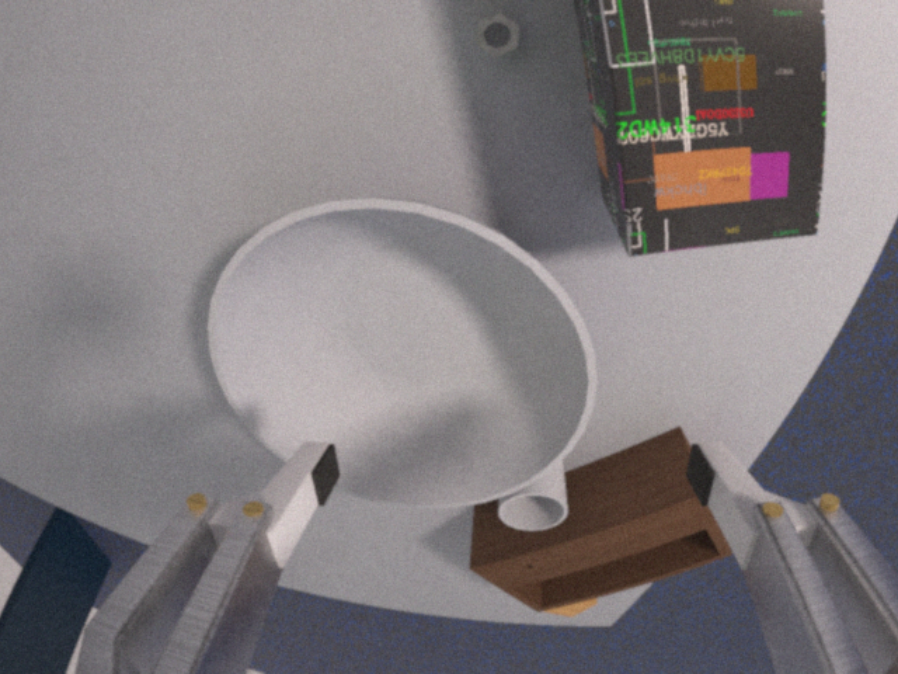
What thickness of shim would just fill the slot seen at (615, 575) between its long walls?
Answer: about 4 centimetres
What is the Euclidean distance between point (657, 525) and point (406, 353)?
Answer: about 14 centimetres
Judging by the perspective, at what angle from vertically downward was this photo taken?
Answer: about 37°
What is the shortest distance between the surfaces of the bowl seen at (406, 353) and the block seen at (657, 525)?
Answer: about 5 centimetres
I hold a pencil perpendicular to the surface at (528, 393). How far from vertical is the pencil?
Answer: about 47°
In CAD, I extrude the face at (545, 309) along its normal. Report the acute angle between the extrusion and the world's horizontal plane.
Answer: about 36°
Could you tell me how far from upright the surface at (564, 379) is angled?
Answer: about 29°
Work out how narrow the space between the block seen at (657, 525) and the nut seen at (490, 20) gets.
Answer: about 19 centimetres
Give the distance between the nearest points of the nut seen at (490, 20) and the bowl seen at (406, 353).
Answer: about 5 centimetres
